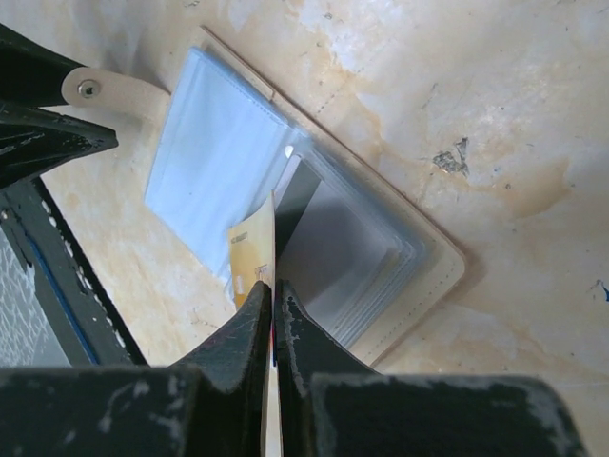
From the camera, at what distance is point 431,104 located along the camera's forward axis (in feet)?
0.445

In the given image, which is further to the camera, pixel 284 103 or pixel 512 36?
pixel 284 103

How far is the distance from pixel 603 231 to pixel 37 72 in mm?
261

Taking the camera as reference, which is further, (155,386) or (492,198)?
(492,198)

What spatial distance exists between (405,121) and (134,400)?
0.131 meters

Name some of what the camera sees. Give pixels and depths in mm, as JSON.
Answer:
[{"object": "dark card", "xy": [298, 189], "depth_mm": 161}, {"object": "gold credit card", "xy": [253, 257], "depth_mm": 156}]

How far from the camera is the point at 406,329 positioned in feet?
0.528

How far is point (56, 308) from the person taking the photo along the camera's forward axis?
15.06 inches

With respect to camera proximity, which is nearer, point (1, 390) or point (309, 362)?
point (1, 390)

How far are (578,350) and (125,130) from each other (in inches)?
9.84

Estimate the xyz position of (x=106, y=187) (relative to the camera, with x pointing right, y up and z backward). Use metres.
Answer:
(-0.139, 0.029, -0.282)

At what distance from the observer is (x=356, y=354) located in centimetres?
17.9

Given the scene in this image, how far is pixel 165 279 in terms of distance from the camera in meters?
0.261

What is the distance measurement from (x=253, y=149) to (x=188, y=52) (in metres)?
0.053

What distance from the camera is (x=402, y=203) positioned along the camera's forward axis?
14.8cm

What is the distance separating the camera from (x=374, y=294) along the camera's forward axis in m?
0.163

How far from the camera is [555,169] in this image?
11.9 cm

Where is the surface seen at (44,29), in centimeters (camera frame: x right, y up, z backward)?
(-18.6, 14.3, -28.4)
